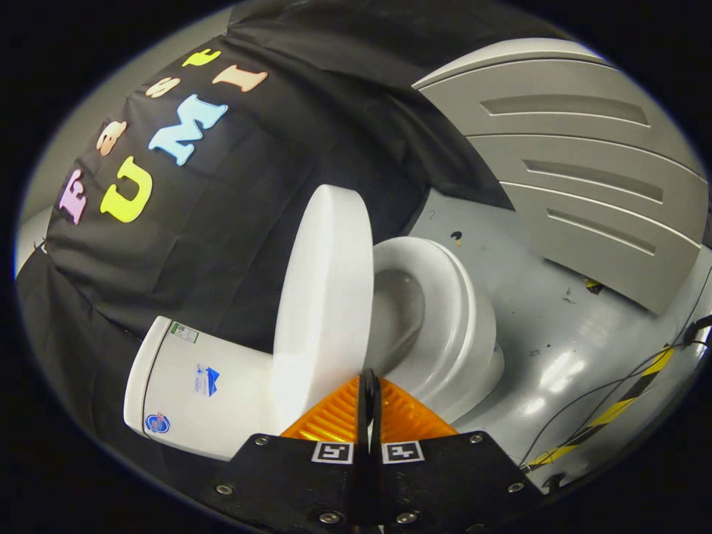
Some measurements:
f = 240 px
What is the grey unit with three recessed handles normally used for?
Storing things in drawers
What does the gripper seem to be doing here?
It seems to be raising or lowering the white seat or lid.
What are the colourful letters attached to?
The black cloth backdrop
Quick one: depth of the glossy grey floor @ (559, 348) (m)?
0.411 m.
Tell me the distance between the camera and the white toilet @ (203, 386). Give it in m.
0.343 m.
